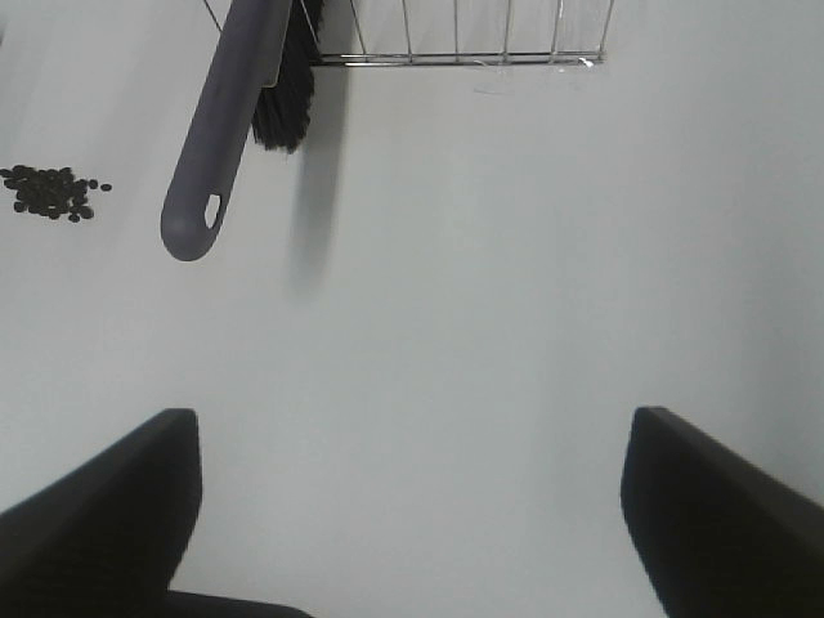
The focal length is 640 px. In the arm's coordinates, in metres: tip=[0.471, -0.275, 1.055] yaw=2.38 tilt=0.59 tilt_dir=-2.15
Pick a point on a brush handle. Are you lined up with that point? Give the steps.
Brush handle: pixel (250, 45)
Going straight down, the gripper lands at: (456, 434)
Offset right in the image ≈ -0.123 m
Offset up in the image ≈ 0.235 m
Image right, in the arm's axes = (cos(yaw), sin(yaw)) = (cos(2.38), sin(2.38)) = (-0.724, 0.690)
Image up, in the arm's axes = (-sin(yaw), cos(yaw)) = (-0.690, -0.724)
Move = offset right × image right + offset up × image up = -0.123 × (-0.724, 0.690) + 0.235 × (-0.690, -0.724) = (-0.073, -0.255) m
Target = tip + move = (0.471, -0.275) + (-0.073, -0.255) = (0.398, -0.530) m
Length of the move = √((-0.073)² + (-0.255)²) = 0.265 m
Lined up (within 0.02 m)? 0.265 ≥ 0.02, so no
